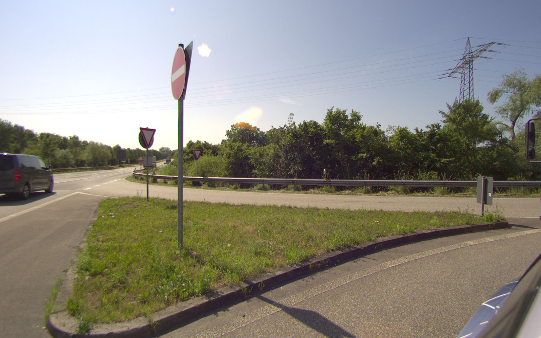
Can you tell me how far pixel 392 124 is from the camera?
82.2 feet

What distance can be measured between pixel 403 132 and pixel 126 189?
66.8 ft

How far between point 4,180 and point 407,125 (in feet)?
78.0

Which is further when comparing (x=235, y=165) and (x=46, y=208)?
(x=235, y=165)

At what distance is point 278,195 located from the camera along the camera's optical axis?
14.7m

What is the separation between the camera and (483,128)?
25814 mm

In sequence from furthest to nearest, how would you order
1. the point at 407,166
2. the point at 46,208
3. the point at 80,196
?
the point at 407,166, the point at 80,196, the point at 46,208

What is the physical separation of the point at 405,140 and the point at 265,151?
11968 mm

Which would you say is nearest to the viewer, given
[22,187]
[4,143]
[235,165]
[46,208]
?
[46,208]

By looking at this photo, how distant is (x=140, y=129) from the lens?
33.5ft

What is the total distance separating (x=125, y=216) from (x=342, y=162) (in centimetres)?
1779

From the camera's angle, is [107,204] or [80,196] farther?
[80,196]

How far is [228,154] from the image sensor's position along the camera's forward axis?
28559 mm

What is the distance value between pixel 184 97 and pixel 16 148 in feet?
256

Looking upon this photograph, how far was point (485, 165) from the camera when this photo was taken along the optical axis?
80.4ft

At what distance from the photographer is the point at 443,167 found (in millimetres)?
22376

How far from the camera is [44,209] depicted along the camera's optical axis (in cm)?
934

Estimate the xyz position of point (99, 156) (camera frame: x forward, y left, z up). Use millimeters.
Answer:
(74366, 44627, 2476)

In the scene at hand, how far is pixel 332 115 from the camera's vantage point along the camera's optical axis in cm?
2138

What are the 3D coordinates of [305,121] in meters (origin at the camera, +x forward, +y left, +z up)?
(23.09, -3.23, 3.51)

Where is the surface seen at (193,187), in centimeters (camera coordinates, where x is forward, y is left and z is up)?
(1919, 505, -146)

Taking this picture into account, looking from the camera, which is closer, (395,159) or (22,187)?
(22,187)

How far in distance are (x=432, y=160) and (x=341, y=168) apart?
6.98 meters
